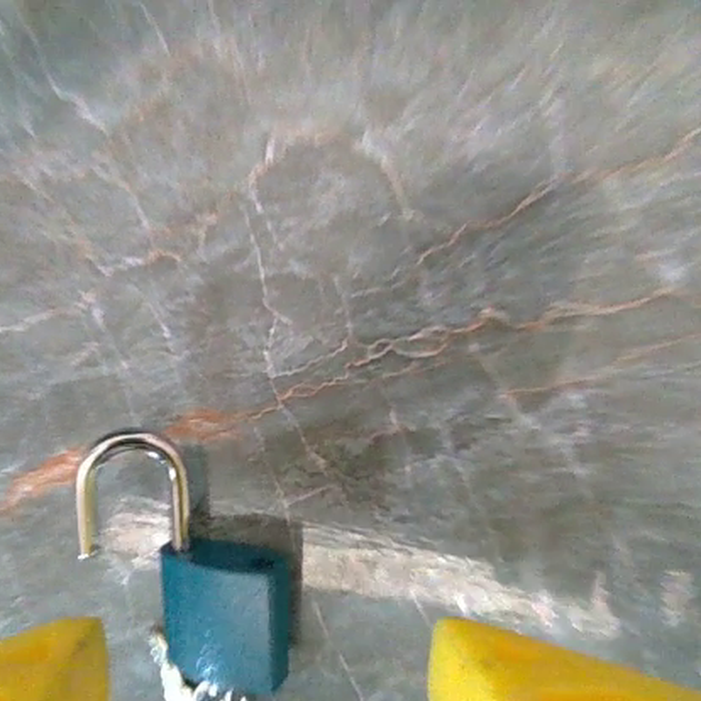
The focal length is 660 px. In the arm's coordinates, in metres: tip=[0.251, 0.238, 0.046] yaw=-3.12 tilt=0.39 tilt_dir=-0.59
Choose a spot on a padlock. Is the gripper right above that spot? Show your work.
Padlock: at (224, 588)
Where the gripper would land: (324, 553)
Offset right in the picture ≈ -0.015 m
Offset up in the picture ≈ -0.004 m
Picture right, in the arm's axes = (cos(yaw), sin(yaw)) = (cos(-3.12), sin(-3.12)) = (-1.000, -0.022)
Picture up, in the arm's axes = (-sin(yaw), cos(yaw)) = (0.022, -1.000)
Move = offset right × picture right + offset up × picture up = -0.015 × (-1.000, -0.022) + (-0.004) × (0.022, -1.000) = (0.015, 0.004) m
New position = tip + move = (0.251, 0.238) + (0.015, 0.004) = (0.266, 0.242) m
Distance to move = √(0.015² + 0.004²) = 0.016 m
Lined up (within 0.02 m)? 0.016 < 0.02, so yes
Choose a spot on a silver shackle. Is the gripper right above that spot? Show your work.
Silver shackle: at (119, 441)
Where the gripper would land: (324, 553)
Offset right in the picture ≈ -0.041 m
Offset up in the picture ≈ 0.018 m
Picture right, in the arm's axes = (cos(yaw), sin(yaw)) = (cos(-3.12), sin(-3.12)) = (-1.000, -0.022)
Picture up, in the arm's axes = (-sin(yaw), cos(yaw)) = (0.022, -1.000)
Move = offset right × picture right + offset up × picture up = -0.041 × (-1.000, -0.022) + 0.018 × (0.022, -1.000) = (0.041, -0.017) m
New position = tip + move = (0.251, 0.238) + (0.041, -0.017) = (0.292, 0.221) m
Distance to move = √(0.041² + (-0.017)²) = 0.044 m
Lined up (within 0.02 m)? 0.044 ≥ 0.02, so no
